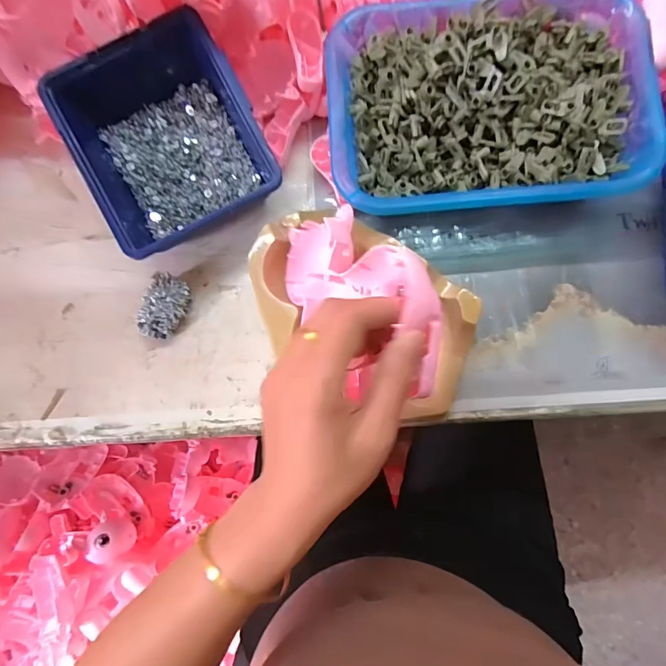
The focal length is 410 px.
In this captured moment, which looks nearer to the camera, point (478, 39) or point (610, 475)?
point (478, 39)

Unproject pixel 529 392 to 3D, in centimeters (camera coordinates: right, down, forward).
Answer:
(16.9, 5.2, 33.9)

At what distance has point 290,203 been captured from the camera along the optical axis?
40.2cm

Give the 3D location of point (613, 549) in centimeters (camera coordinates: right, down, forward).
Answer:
(65.5, 50.6, 88.2)

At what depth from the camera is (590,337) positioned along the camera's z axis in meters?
0.34

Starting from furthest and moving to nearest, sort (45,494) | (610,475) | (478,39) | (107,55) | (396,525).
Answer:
(610,475) > (45,494) > (396,525) > (107,55) > (478,39)

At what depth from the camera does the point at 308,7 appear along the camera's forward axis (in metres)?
0.38

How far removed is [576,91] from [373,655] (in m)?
0.42

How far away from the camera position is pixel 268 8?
366 millimetres

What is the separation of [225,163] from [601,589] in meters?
1.14

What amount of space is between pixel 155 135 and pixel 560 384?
0.42 metres

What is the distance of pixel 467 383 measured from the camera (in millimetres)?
342

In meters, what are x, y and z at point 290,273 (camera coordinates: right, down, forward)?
(-0.034, -0.047, 0.339)

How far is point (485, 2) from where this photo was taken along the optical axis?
0.34m

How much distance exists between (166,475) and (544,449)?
33.07 inches

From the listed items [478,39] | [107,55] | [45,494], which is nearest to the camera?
[478,39]

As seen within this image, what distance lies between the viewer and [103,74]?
14.26 inches

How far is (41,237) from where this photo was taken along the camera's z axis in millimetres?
415

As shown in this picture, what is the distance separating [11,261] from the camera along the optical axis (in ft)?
1.35

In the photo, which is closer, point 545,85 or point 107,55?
point 545,85

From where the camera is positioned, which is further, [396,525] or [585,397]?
[396,525]

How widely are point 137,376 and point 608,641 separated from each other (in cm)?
113.0

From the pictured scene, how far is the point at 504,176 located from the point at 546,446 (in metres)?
0.82
